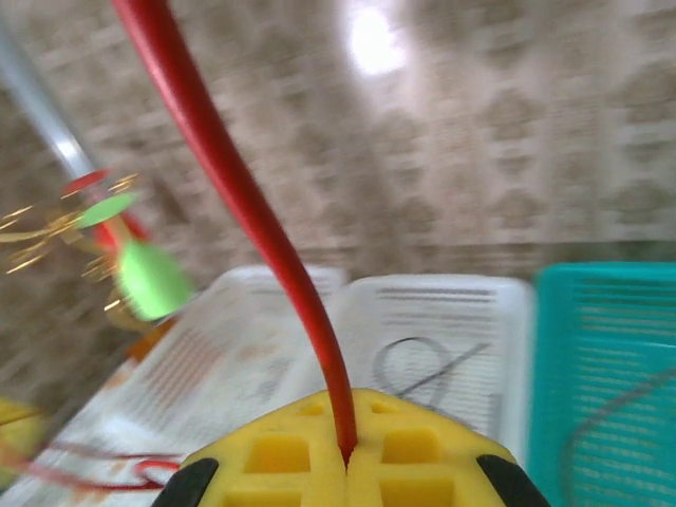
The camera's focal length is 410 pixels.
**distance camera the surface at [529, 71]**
46.2 centimetres

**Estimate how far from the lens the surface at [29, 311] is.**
74.1 centimetres

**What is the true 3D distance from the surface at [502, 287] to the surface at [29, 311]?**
80.6 centimetres

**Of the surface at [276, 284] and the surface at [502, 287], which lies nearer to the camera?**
the surface at [502, 287]

